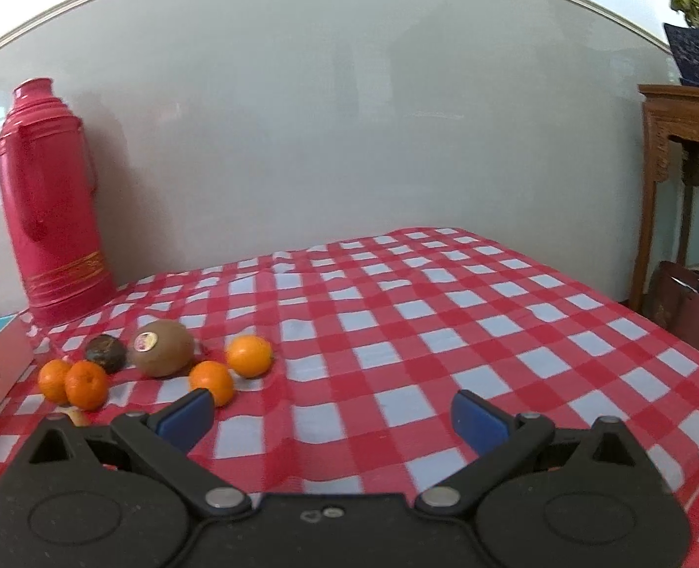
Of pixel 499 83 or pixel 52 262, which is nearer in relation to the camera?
pixel 52 262

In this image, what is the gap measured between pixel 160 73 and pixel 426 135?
0.449m

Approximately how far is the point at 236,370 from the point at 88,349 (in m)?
0.157

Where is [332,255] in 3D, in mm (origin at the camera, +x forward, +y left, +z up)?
(526, 24, 41)

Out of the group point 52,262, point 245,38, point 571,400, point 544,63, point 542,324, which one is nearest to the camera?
point 571,400

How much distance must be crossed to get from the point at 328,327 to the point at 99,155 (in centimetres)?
47.9

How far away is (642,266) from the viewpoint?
2.179ft

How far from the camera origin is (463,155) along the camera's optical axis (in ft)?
1.988

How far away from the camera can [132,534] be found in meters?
0.039

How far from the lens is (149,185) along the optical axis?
50.5cm

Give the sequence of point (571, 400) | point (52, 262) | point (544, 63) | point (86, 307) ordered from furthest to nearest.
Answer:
point (544, 63) > point (86, 307) > point (52, 262) > point (571, 400)

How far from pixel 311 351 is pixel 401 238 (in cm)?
33.8

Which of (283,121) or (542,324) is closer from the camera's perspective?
(542,324)

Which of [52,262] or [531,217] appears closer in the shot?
[52,262]

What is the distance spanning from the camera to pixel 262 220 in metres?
0.567

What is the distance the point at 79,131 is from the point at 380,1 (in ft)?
1.696

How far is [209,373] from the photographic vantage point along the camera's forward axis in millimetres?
225

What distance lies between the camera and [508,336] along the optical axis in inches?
10.90

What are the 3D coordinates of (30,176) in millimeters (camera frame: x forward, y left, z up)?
(316, 398, 145)

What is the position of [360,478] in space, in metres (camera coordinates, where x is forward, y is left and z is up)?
(0.167, -0.007, -0.098)

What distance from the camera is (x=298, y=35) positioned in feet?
1.584

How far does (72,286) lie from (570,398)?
1.830 feet

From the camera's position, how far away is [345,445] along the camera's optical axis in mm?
191
